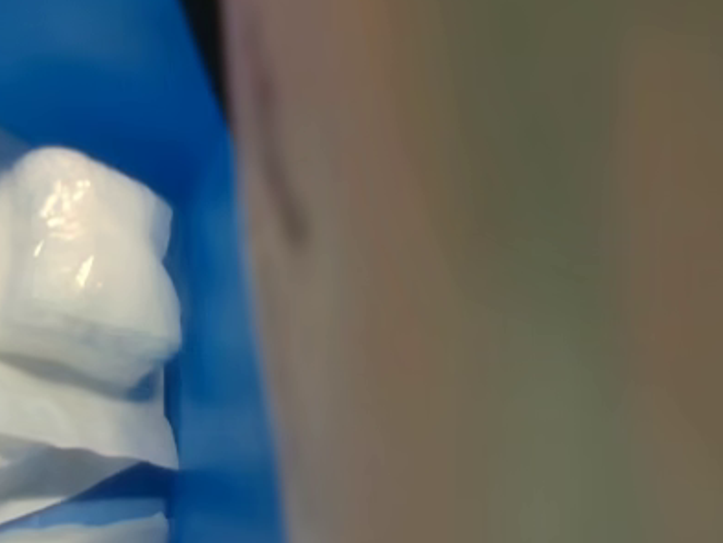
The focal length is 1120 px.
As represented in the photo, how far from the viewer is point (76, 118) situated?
0.293 metres

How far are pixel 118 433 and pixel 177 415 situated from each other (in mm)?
23

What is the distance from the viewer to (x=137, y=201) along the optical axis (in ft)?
0.955

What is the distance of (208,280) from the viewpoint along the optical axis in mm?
294

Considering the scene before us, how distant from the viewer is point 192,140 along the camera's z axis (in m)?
0.307

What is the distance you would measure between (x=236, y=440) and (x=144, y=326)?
41 millimetres

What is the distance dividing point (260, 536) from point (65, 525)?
0.243 ft

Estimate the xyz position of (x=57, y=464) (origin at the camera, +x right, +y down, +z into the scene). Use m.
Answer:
(-0.076, 0.048, 0.279)

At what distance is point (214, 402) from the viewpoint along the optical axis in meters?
0.280

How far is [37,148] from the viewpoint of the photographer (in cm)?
30.4

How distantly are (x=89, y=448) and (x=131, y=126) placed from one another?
0.085 m

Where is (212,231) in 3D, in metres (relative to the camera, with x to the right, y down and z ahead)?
(-0.039, -0.011, 0.296)

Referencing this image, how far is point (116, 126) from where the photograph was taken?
11.76 inches

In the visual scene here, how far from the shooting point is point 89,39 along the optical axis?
263 mm

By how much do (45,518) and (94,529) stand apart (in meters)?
0.013

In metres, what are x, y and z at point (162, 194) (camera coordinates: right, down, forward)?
(-0.057, -0.022, 0.321)

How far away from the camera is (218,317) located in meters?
0.284
